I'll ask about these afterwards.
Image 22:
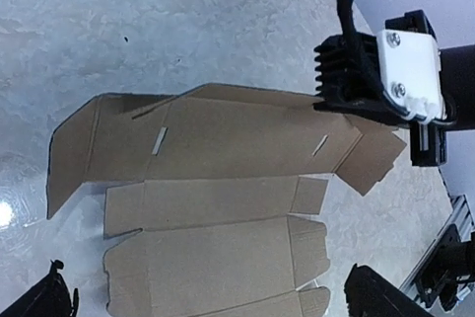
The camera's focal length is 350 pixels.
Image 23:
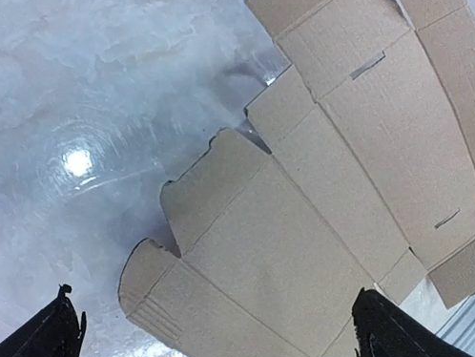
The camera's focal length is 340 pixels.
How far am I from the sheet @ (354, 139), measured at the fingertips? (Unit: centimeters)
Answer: 18.3 cm
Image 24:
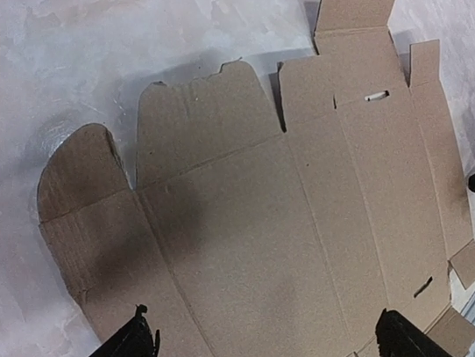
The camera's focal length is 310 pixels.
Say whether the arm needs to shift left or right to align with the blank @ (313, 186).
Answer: Right
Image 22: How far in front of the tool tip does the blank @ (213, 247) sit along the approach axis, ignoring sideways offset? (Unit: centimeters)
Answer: 17.9 cm
